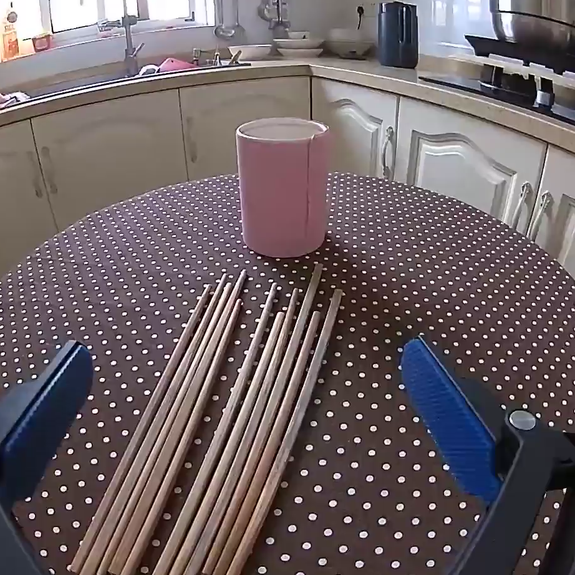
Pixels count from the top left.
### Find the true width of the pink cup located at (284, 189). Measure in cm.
7.8 centimeters.

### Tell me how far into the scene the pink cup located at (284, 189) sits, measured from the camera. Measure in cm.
32.8 centimeters.

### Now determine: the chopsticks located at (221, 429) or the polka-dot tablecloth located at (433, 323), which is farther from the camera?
The polka-dot tablecloth.

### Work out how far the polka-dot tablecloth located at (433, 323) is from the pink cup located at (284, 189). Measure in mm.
167 millimeters.

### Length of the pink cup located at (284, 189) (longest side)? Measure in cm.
14.0 centimeters.

